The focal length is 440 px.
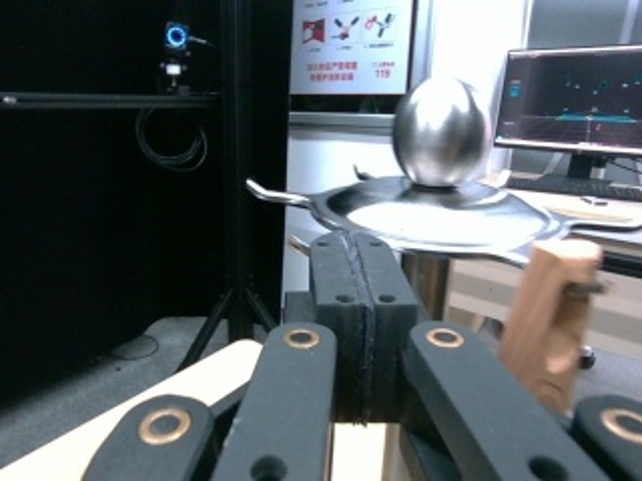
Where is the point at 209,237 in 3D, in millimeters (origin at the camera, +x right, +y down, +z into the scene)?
(-448, -12, 1742)

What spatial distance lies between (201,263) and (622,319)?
4.758 feet

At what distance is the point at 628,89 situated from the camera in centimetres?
143.3

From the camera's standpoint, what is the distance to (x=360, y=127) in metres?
1.588

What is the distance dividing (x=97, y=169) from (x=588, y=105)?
1662mm

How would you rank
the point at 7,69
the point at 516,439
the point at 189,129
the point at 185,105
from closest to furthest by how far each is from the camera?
1. the point at 516,439
2. the point at 7,69
3. the point at 185,105
4. the point at 189,129

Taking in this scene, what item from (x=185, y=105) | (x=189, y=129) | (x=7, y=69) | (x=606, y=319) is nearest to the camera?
(x=7, y=69)

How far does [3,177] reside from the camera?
1.173m

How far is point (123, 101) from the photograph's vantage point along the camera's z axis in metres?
1.284

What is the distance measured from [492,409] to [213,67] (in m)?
1.659

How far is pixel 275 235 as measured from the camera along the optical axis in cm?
171.9

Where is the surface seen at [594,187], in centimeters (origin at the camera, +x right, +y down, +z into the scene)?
(91.0, -17.7, 147.0)

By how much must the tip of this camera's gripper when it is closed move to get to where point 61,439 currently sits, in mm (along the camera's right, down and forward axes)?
(-346, 255, 444)

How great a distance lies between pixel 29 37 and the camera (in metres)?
1.120

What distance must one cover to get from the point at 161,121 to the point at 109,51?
27.6 cm

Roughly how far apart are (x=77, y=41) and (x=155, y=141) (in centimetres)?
38.5

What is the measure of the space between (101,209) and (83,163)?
0.166 m

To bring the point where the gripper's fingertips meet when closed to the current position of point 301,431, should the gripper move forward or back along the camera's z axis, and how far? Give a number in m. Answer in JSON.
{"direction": "back", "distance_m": 0.060}

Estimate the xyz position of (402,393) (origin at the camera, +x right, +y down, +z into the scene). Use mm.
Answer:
(15, 29, 82)

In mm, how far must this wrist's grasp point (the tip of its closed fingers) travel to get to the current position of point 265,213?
1578

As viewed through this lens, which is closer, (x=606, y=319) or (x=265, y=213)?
(x=606, y=319)

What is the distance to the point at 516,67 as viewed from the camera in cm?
162.6

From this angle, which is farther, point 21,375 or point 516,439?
point 21,375

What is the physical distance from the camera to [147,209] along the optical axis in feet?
5.148

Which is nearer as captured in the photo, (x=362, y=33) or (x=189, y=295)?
(x=362, y=33)

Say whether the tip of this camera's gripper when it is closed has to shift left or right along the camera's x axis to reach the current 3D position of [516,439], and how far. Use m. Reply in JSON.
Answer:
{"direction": "right", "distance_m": 0.017}

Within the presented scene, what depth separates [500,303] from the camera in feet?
4.863
